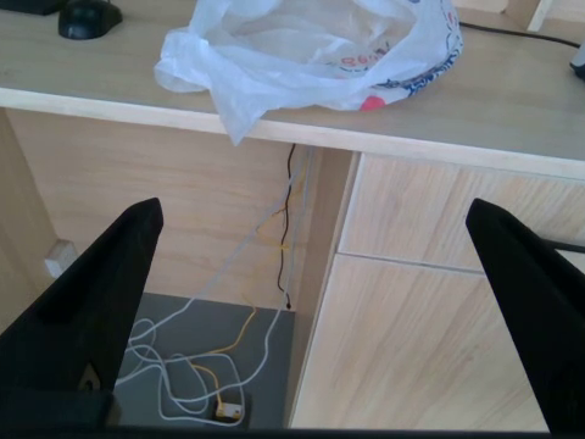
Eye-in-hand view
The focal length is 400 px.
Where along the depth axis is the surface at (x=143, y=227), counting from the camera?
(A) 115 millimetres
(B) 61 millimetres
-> A
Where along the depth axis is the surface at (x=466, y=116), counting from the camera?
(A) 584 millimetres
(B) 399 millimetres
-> B
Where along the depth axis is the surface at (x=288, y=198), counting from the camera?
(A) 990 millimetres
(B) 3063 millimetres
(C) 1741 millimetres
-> A
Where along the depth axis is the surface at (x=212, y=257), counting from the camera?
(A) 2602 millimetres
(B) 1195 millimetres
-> B
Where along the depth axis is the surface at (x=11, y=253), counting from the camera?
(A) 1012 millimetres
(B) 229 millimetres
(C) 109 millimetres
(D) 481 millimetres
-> A
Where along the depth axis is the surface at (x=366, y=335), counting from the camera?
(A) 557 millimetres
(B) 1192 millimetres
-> A
